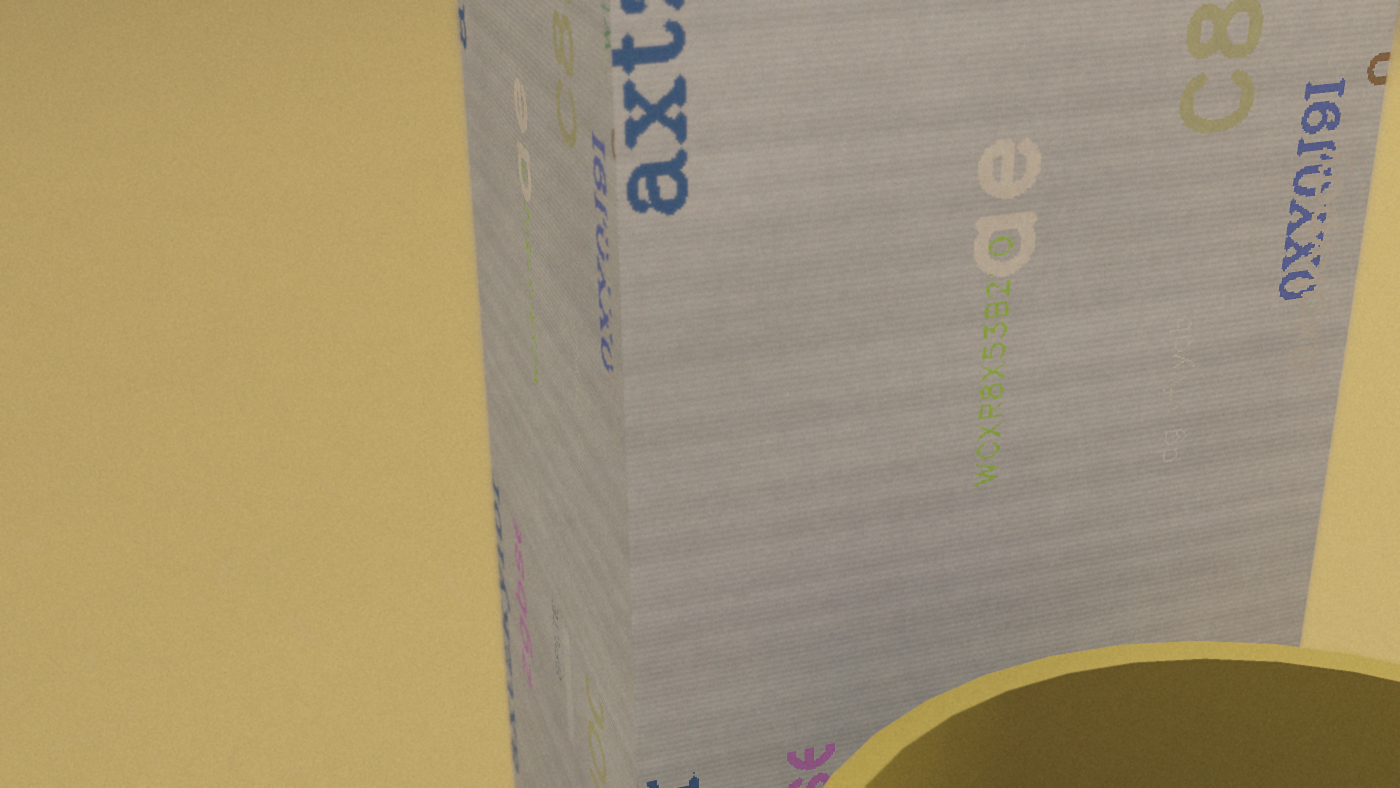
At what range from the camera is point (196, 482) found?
0.420 m

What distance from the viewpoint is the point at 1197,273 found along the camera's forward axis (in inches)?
6.46

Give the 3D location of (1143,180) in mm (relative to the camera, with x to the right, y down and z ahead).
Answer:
(42, -20, 158)

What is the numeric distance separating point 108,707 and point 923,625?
21.6 cm

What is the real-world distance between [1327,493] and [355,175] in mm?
402

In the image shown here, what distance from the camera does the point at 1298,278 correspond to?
0.168 metres

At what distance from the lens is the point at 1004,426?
164mm

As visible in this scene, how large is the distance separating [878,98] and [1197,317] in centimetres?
4.3

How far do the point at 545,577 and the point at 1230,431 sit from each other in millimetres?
81

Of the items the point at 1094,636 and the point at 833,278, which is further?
the point at 1094,636

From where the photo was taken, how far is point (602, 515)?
0.544 ft

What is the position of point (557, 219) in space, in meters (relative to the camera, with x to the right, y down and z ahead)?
(-0.014, -0.017, 0.167)

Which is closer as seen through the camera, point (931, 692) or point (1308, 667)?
point (1308, 667)

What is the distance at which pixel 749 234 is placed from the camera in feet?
0.484

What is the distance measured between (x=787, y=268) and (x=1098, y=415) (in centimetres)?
3.8

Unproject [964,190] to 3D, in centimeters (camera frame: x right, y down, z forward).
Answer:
(2.4, -1.8, 15.3)

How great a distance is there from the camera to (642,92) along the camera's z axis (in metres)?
0.140

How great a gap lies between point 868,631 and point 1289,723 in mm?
40

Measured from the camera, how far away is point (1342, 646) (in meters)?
0.345

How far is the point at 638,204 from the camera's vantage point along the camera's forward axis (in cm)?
14.3
